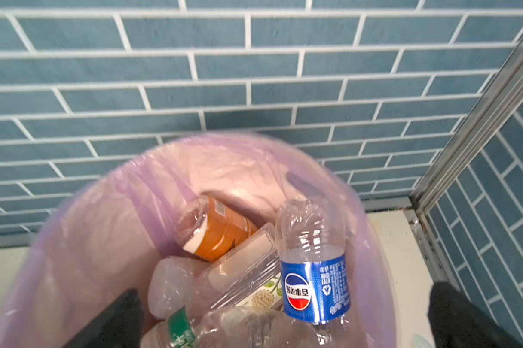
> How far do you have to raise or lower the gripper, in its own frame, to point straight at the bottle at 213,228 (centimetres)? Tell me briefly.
Move the gripper 14.1cm down.
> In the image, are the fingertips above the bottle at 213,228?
No.
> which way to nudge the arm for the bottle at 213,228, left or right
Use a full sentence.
To reach the bottle at 213,228, the hand has to go left.
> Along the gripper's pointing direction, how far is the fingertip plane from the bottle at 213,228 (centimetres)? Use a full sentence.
The gripper's remaining advance to be level with the bottle at 213,228 is 17.5cm.
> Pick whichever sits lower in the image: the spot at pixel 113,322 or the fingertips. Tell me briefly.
In the image, the spot at pixel 113,322 appears lower than the fingertips.
